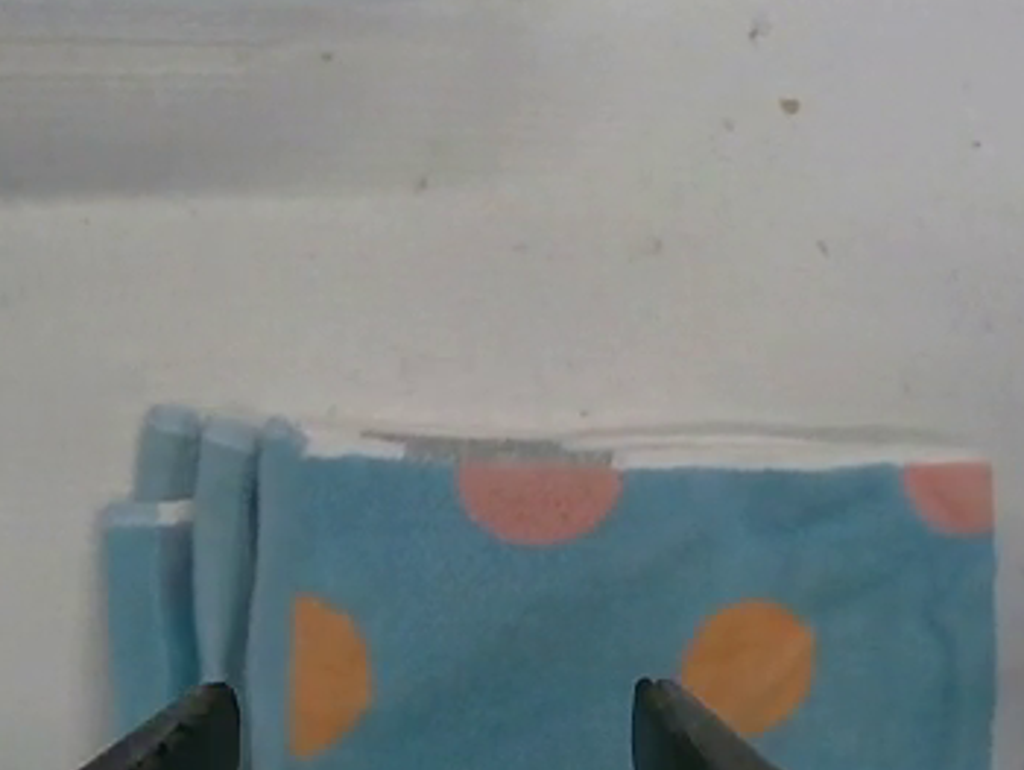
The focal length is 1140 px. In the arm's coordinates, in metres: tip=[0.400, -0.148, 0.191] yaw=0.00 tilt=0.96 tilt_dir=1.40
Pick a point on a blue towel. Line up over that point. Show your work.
Blue towel: pixel (434, 616)
Where the gripper would land: (321, 658)
Offset right in the image: about 0.030 m
Offset up in the image: about 0.010 m
Image right, in the arm's axes = (cos(yaw), sin(yaw)) = (cos(0.00), sin(0.00)) = (1.000, 0.000)
Image up, in the arm's axes = (-sin(yaw), cos(yaw)) = (0.000, 1.000)
Move = offset right * image right + offset up * image up = 0.030 * (1.000, 0.000) + 0.010 * (0.000, 1.000) = (0.030, 0.010) m
Target = tip + move = (0.400, -0.148) + (0.030, 0.010) = (0.430, -0.138) m
Distance to move = sqrt(0.030^2 + 0.010^2) = 0.032 m
Lined up before the move (within 0.02 m)? 0.032 >= 0.02, so no
